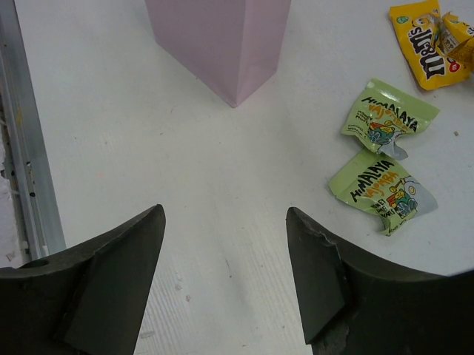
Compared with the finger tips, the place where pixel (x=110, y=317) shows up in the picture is lower.
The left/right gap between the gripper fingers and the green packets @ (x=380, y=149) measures 7 inches to the right.
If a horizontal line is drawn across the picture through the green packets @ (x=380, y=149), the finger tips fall below it.
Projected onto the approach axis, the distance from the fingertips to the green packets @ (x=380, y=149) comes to 6 inches.
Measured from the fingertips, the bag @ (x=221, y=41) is 8 inches away.
